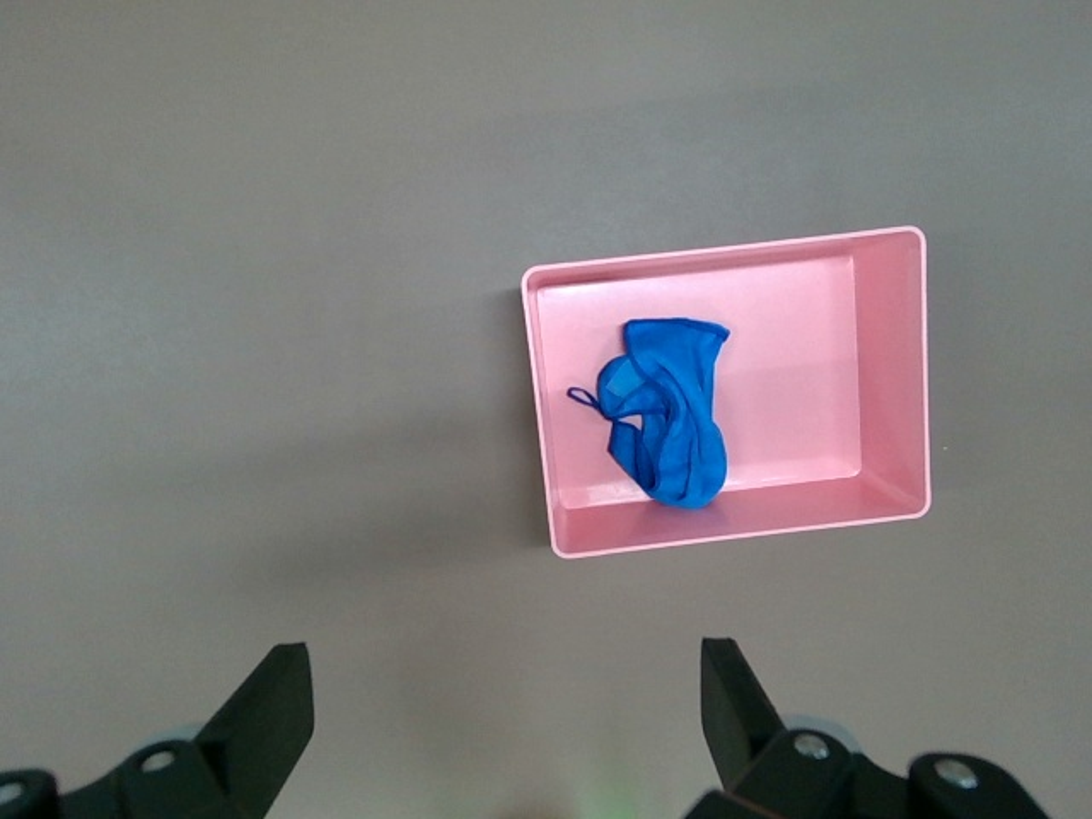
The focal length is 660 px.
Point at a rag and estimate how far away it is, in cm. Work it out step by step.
Location: (674, 412)
Opposite edges: (647, 493), (649, 319)
Apparent size = √((649 - 647)² + (493 - 319)²) = 174 px
Actual size ≈ 16.1 cm
Depth = focal length · actual size / apparent size = 660 · 16.1 / 174 = 61.1 cm
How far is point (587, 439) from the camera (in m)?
0.638
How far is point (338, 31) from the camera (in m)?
0.575
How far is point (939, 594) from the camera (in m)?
0.671
